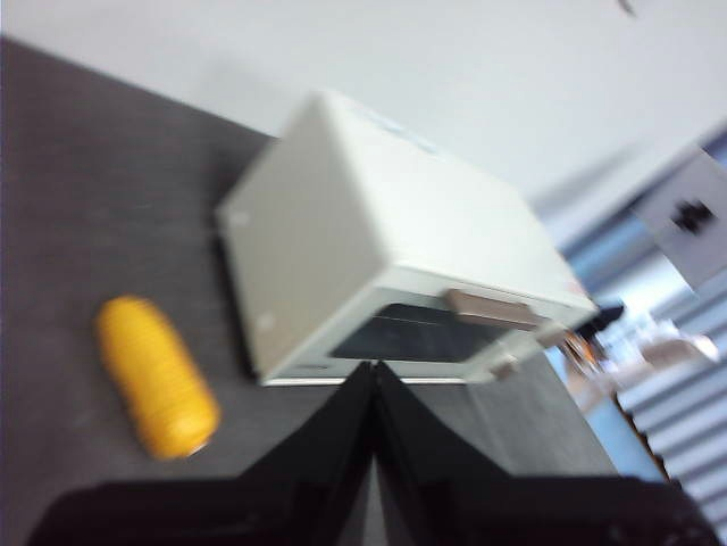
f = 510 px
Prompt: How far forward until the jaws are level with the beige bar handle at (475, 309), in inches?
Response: Approx. 11 inches

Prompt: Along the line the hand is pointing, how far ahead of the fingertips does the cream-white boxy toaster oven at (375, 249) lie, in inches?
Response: Approx. 10 inches

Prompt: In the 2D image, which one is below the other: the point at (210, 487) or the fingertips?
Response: The point at (210, 487)

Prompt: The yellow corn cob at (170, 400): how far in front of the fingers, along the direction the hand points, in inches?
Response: Approx. 8 inches

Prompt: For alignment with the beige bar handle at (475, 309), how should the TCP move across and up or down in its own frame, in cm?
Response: Right: 8 centimetres; down: 11 centimetres

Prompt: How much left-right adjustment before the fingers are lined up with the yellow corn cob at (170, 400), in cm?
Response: Left: 14 centimetres

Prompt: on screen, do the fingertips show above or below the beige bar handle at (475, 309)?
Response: Below

